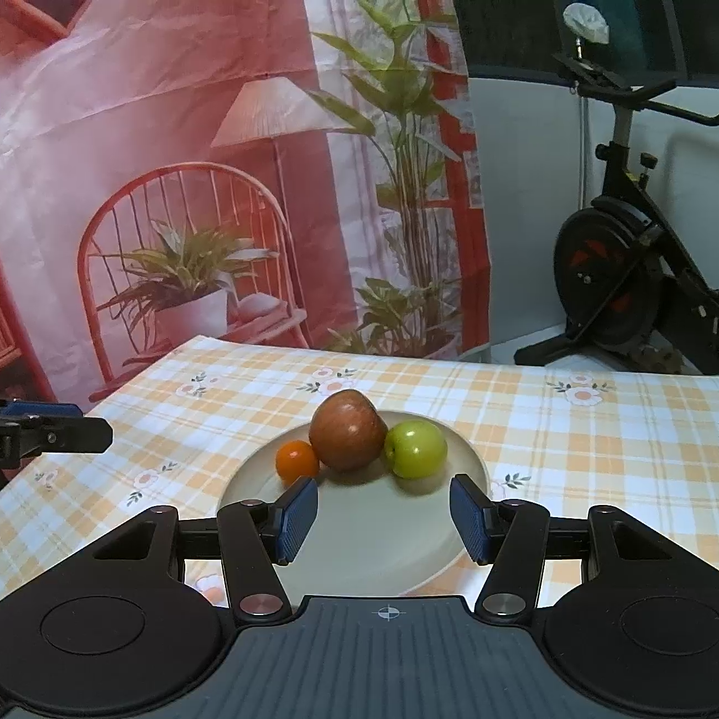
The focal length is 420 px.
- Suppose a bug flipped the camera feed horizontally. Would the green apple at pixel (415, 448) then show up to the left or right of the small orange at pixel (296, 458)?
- left
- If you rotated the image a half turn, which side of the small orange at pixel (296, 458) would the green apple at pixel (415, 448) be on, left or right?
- left
